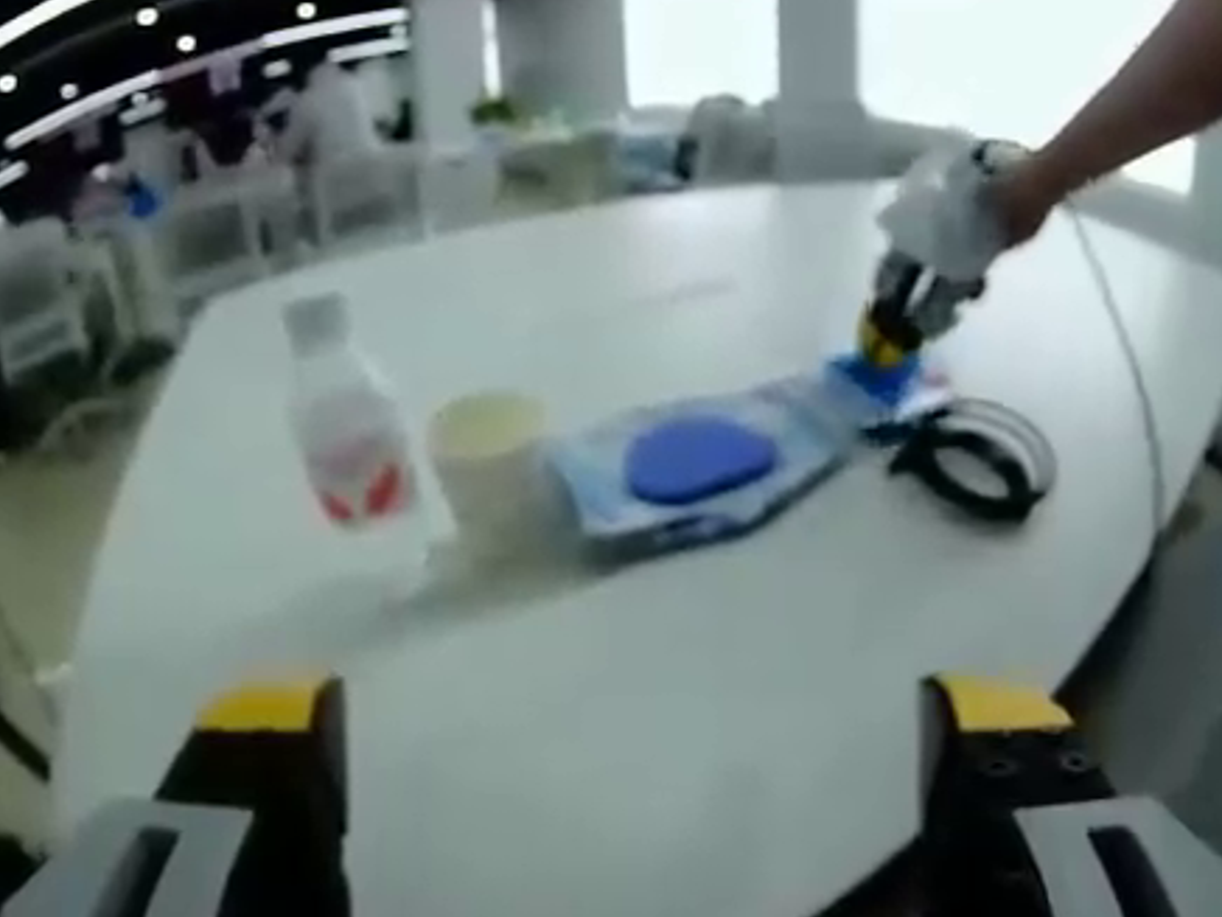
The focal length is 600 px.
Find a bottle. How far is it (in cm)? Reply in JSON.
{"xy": [348, 422], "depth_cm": 25.8}
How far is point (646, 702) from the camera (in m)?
0.26
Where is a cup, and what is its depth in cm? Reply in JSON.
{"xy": [483, 438], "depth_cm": 31.6}
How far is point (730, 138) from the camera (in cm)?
234.1
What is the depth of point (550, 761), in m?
0.23
